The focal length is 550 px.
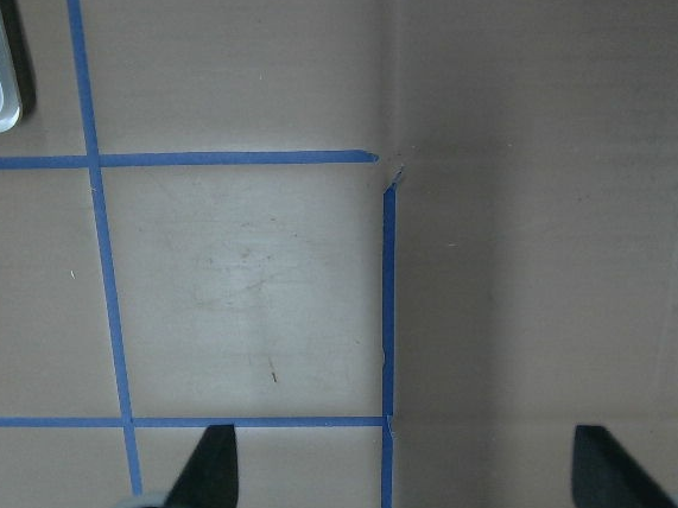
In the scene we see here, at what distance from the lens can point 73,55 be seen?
42.8 centimetres

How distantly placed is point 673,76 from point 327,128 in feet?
0.880

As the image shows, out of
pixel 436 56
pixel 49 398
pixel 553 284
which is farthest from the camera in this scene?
pixel 49 398

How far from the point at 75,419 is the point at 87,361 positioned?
0.060m

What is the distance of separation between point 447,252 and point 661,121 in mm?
193

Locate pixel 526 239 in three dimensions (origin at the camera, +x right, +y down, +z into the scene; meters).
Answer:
(0.154, -0.012, 0.451)

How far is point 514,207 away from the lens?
44.5 centimetres

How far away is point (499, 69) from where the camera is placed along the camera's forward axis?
0.421 m

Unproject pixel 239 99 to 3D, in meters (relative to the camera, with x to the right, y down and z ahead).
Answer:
(-0.078, -0.121, 0.432)

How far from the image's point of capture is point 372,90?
0.428m

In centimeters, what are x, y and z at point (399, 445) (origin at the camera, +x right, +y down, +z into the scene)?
(5.5, 17.5, 50.0)

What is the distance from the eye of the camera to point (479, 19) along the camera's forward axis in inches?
16.27

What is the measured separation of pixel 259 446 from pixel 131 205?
0.795ft

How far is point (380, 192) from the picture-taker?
1.464 ft

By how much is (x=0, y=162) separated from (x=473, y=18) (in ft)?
1.276

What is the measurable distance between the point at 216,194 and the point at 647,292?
367 mm

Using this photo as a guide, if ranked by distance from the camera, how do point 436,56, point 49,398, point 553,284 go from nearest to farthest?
1. point 436,56
2. point 553,284
3. point 49,398

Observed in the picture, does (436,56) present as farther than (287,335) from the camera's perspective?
No

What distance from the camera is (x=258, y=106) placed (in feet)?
1.421

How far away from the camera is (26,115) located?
44.0 cm

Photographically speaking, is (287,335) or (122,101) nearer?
(122,101)

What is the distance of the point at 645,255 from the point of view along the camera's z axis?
17.69 inches

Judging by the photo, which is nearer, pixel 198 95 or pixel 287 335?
pixel 198 95
